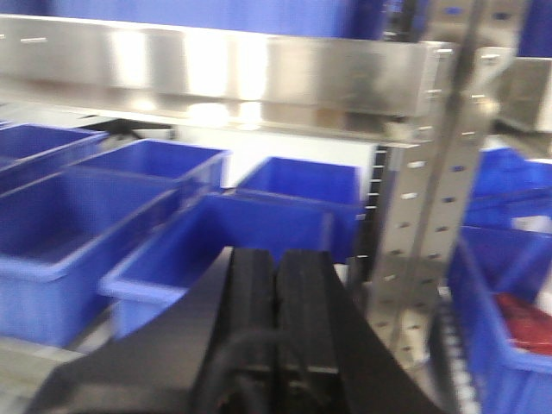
What's the z-distance of the spot at pixel (x=442, y=203) from the camera?
A) 0.165 meters
B) 0.321 meters
C) 0.627 meters
D) 0.085 meters
Answer:
C
Is the distance from the camera to the spot at pixel (x=281, y=52) smaller than the distance from the camera to the spot at pixel (x=500, y=201)?
A) No
B) Yes
Answer:
B
I'd like to know the distance between the spot at pixel (x=312, y=243) and the spot at pixel (x=459, y=369).
A) 0.914 meters
B) 0.473 meters
Answer:
B
the spot at pixel (x=312, y=243) vs the spot at pixel (x=492, y=49), which is further away
A) the spot at pixel (x=492, y=49)
B) the spot at pixel (x=312, y=243)
Answer:
B
how far away is the spot at pixel (x=114, y=17) from the camera in this shot
A) 0.056 meters
B) 0.250 meters
C) 0.529 meters
D) 0.118 meters
Answer:
C
Tell me the distance between the camera and the spot at pixel (x=459, y=369).
A) 0.882 meters
B) 0.479 meters
Answer:
A
In three-dimensional space, how far apart are the spot at pixel (x=281, y=52) and the spot at pixel (x=492, y=49)?
A) 0.537 meters
B) 0.253 meters
C) 0.782 meters
D) 0.369 meters
Answer:
B
The spot at pixel (x=114, y=17) is how far from the spot at pixel (x=442, y=203)?
A) 0.512 meters
B) 0.254 meters
C) 0.062 meters
D) 0.126 meters
Answer:
A
